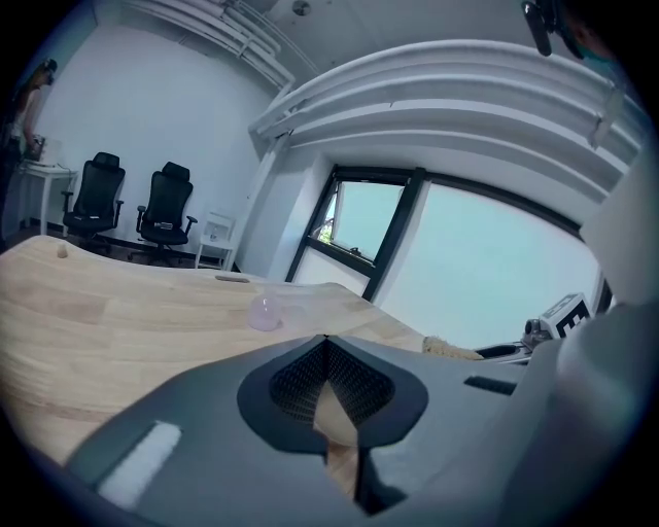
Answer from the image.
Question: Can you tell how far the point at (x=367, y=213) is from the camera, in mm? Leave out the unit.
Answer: 1470

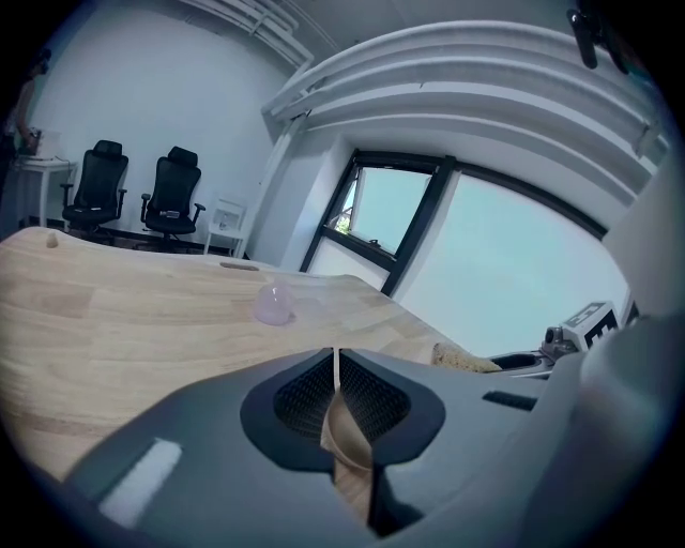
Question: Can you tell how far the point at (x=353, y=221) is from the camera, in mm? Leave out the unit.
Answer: 1690

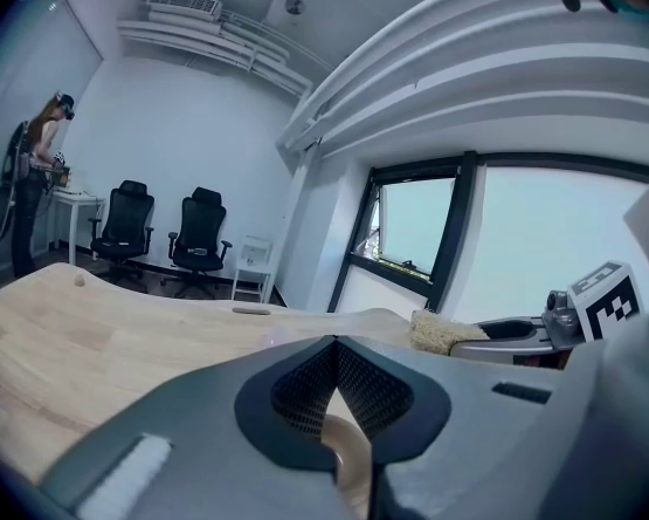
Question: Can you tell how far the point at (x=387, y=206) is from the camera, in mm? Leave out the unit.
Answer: 1586

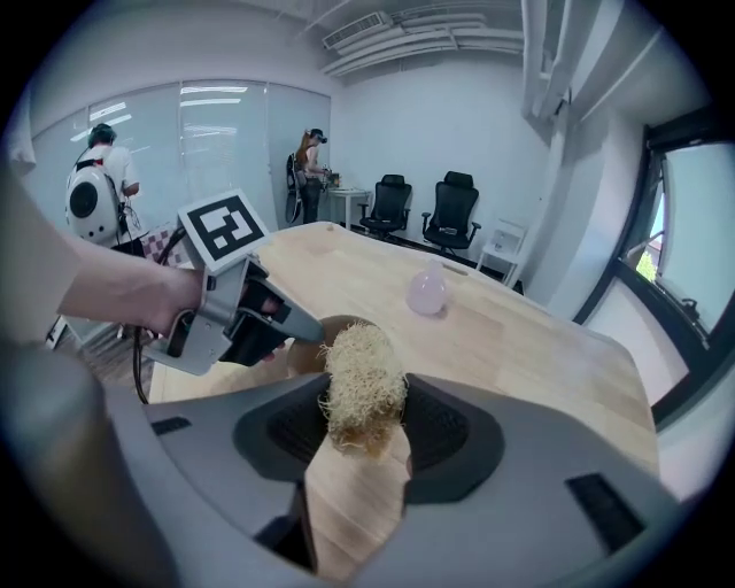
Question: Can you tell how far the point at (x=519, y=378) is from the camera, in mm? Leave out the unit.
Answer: 199

